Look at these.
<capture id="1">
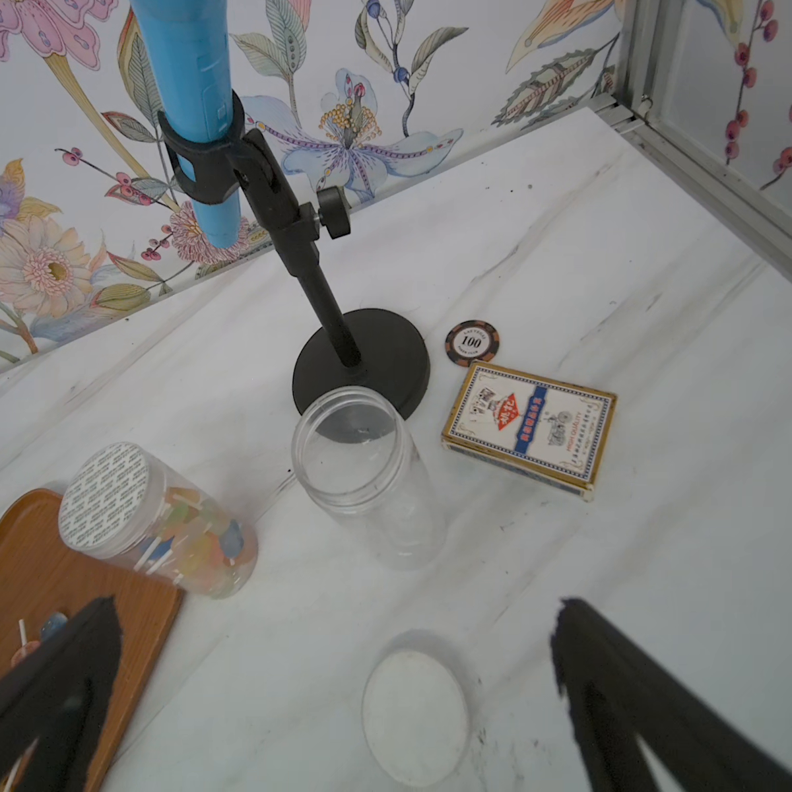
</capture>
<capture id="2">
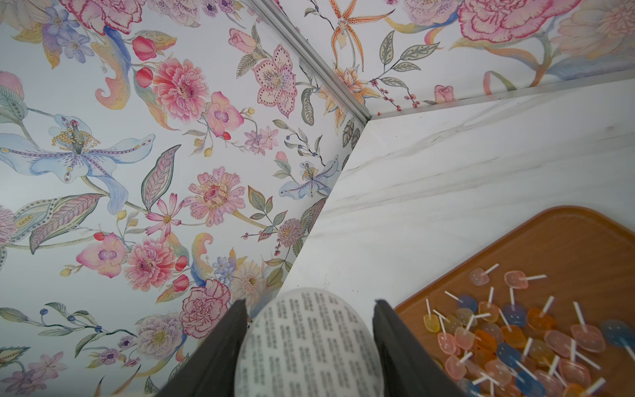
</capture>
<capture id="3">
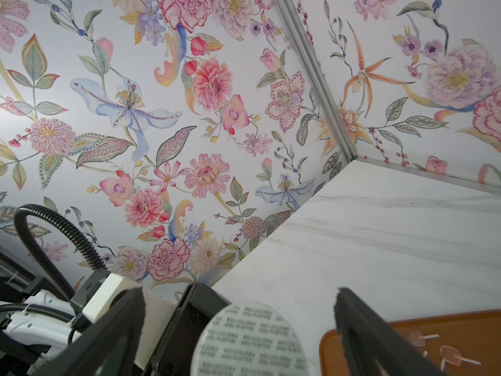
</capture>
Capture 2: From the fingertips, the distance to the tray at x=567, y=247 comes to 0.359 m.
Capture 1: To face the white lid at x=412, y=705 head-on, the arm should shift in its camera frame down.
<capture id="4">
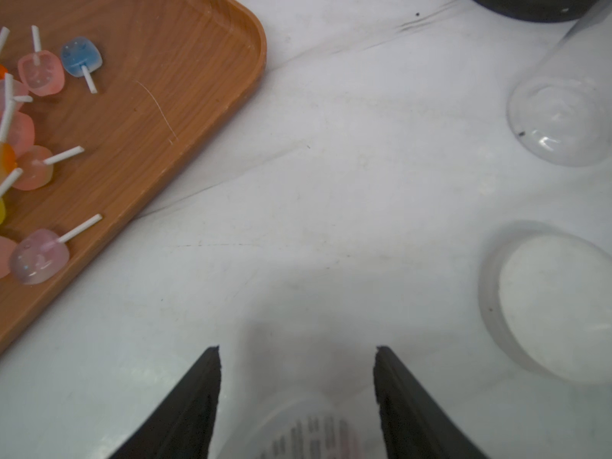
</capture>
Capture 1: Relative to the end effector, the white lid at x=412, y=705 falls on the right.
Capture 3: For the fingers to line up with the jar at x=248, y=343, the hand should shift 0.003 m right.
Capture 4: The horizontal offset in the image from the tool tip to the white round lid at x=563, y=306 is 0.108 m right.
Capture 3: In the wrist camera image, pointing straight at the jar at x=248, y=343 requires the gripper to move down.
